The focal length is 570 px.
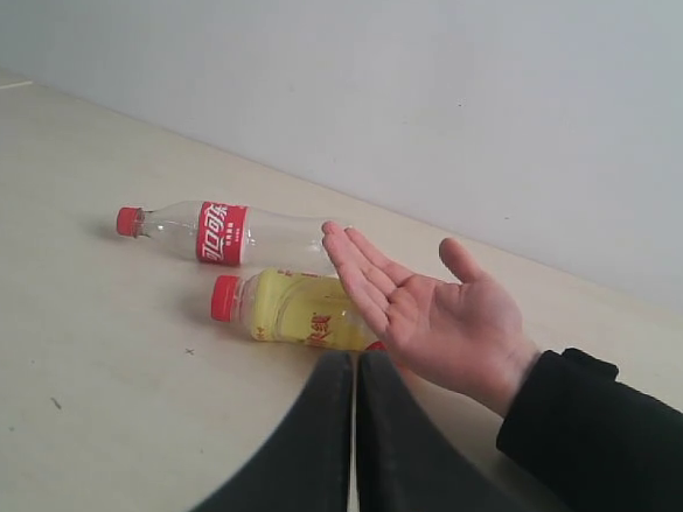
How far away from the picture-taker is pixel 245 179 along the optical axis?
813 millimetres

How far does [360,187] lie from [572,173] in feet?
0.922

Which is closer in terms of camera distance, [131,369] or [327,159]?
[131,369]

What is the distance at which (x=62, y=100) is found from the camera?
96.2 centimetres

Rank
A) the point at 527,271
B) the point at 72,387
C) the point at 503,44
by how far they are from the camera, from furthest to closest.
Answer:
1. the point at 527,271
2. the point at 503,44
3. the point at 72,387

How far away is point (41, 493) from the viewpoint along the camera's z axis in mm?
374

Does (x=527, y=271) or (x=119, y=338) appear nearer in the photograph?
(x=119, y=338)

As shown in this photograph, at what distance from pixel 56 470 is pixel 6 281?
0.756ft

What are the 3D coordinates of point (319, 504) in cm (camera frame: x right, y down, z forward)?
(-0.2, 2.8, 6.7)

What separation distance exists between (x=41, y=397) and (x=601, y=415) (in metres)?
0.386

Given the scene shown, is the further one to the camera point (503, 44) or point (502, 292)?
point (503, 44)

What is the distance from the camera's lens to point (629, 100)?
0.600 metres

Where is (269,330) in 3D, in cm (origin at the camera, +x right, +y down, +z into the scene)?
(-6.2, 6.4, 49.6)

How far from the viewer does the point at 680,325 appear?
2.154 feet

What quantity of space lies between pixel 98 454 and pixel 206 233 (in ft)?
0.799

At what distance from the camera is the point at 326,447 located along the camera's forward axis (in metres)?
0.081

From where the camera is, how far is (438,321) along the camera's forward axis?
1.298 ft

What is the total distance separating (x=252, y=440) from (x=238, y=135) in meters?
0.545

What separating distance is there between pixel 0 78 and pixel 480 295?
0.976 meters

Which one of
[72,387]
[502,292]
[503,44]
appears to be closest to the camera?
[502,292]

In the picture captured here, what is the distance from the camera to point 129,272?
58.5 cm

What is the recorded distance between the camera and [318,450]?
80mm

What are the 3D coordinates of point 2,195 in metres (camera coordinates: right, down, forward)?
(-0.391, -0.071, 0.677)
